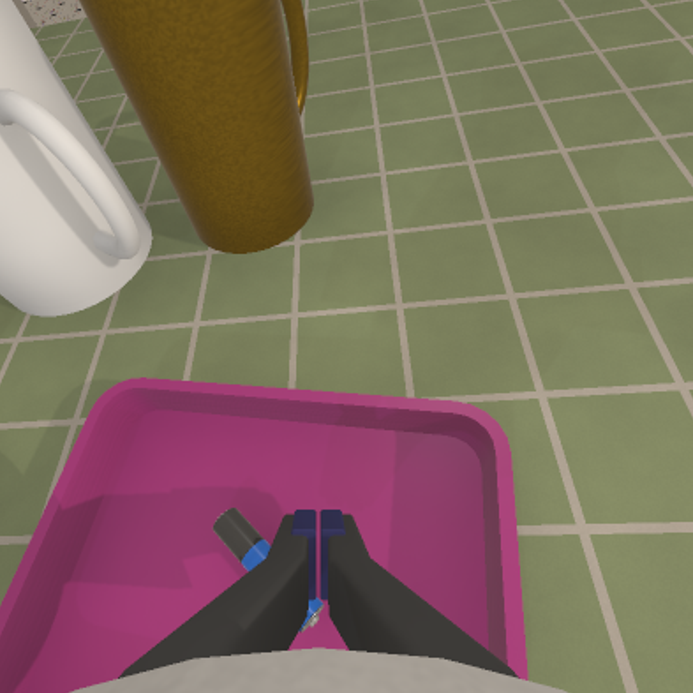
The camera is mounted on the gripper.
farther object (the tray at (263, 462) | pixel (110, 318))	Pixel (110, 318).
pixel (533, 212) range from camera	0.218 meters.
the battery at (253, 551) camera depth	0.123 meters.
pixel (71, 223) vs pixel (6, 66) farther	Pixel (71, 223).
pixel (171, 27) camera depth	0.138 meters.
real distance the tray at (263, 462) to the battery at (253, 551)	0.034 meters.
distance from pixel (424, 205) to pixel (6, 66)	0.186 meters.
